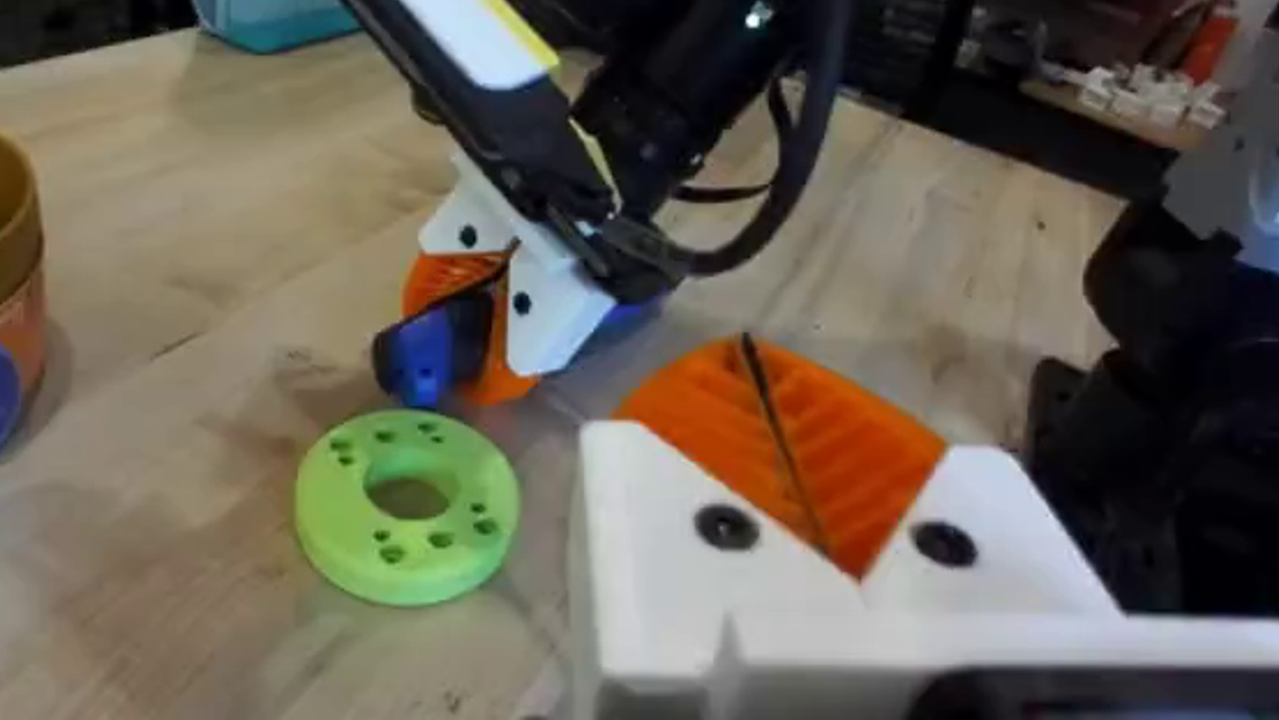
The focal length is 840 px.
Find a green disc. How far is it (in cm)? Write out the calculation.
Pixel: (412, 555)
Edge pixels: (296, 508), (518, 508)
Span in pixels = 518 − 296 = 222 px
Physical span ≈ 8.5 cm
Distance = focal length × physical span ÷ span in pixels = 840 × 8.5 ÷ 222 = 32.2 cm
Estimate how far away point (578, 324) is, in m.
0.356
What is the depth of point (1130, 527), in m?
0.391
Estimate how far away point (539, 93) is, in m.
0.264
